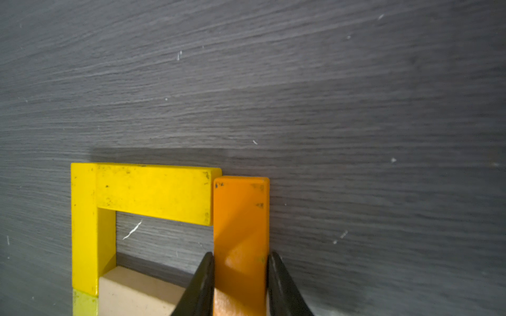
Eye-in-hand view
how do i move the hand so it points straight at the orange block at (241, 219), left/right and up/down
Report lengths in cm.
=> 0.2 to the left, 2.6 up
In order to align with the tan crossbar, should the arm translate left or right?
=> left
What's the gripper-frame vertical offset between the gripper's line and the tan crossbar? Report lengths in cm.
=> 3.7 down
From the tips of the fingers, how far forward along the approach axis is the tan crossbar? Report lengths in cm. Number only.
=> 0.5
